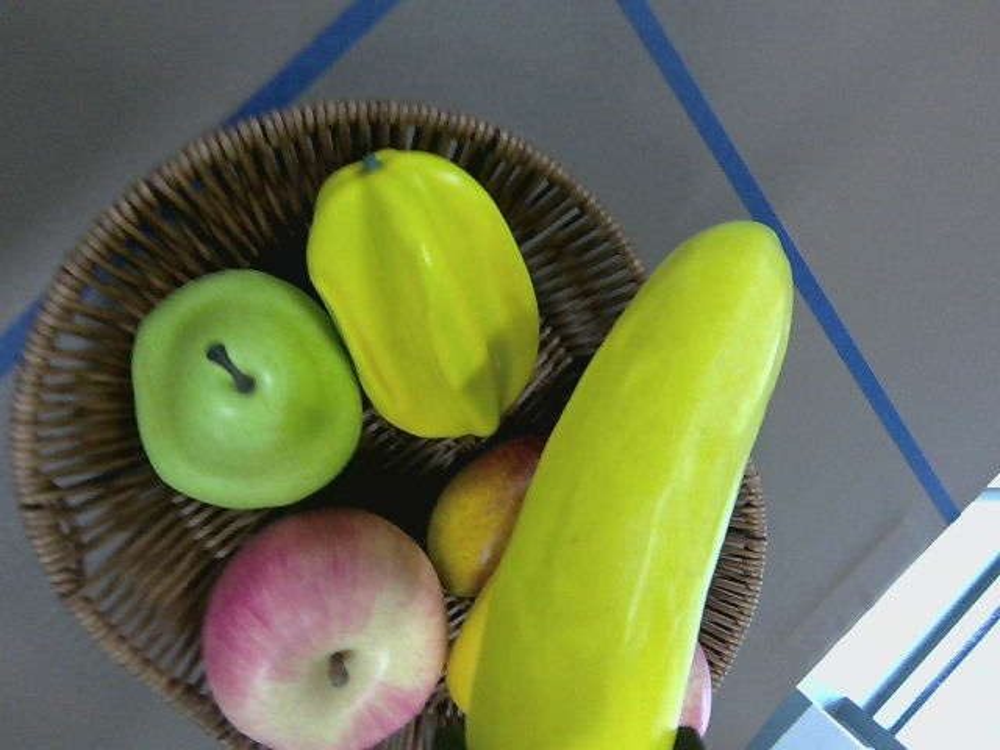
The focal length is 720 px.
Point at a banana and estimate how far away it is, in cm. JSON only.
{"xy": [625, 517], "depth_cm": 15.9}
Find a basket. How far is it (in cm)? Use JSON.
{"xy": [94, 517], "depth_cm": 24.9}
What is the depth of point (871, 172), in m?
0.340
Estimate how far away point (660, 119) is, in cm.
30.1
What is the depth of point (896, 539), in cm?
40.8
